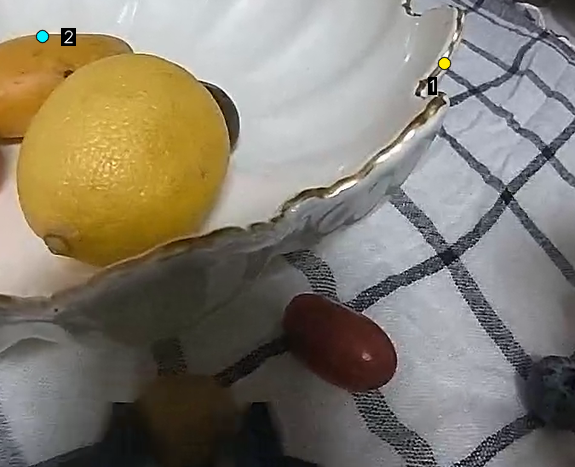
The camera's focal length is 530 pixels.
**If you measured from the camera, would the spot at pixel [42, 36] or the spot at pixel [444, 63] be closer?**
The spot at pixel [444, 63], it seems.

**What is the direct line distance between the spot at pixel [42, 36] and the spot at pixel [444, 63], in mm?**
Looks like 149 millimetres.

